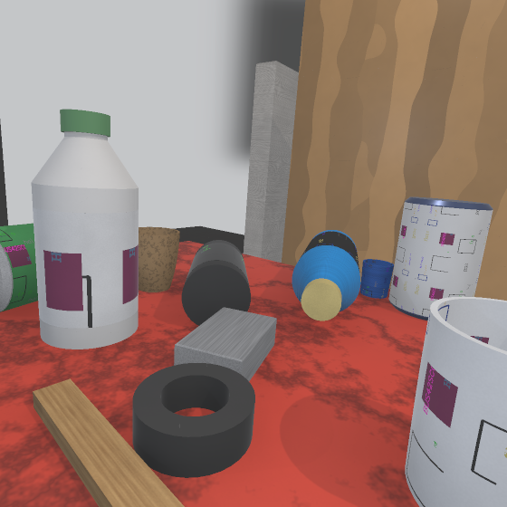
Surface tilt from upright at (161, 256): 6°
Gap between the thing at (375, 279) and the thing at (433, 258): 0.4 cm
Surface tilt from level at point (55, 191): 90°
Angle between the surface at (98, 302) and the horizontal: 90°
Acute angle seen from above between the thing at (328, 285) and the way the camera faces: 14°
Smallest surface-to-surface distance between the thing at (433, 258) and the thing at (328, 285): 3.4 cm
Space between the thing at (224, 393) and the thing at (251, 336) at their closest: 0.5 cm
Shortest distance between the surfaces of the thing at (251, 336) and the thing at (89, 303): 5.6 cm
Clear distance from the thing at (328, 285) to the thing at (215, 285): 3.8 cm
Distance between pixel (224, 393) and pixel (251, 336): 5.1 cm
